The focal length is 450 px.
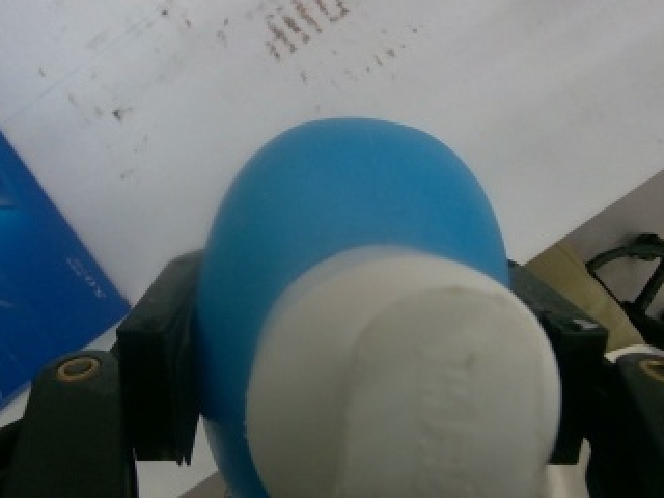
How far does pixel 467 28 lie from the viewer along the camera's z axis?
0.325 m

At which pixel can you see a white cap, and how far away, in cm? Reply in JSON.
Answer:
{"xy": [416, 382], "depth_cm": 5.9}

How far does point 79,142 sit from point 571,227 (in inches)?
14.37

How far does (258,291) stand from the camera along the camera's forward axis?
0.256 feet

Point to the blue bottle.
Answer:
(343,208)

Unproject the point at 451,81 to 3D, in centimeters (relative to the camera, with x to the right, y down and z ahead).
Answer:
(8.4, -11.9, 32.8)

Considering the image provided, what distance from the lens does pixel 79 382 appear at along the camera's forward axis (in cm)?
6.6

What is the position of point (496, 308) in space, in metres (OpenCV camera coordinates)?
(0.022, 0.008, 0.062)

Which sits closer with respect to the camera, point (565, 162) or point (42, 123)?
point (42, 123)

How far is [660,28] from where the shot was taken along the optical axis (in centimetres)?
34.1

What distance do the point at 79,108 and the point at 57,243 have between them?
97 mm

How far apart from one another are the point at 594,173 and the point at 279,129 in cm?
23.6

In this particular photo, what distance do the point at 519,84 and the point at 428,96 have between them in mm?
67

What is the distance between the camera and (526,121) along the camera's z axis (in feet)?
1.110

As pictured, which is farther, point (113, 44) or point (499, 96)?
point (499, 96)

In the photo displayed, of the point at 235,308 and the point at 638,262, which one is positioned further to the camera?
the point at 638,262

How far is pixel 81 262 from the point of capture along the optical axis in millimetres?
291

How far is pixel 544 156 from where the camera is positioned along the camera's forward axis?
34.4 cm

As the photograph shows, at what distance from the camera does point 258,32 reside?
308mm
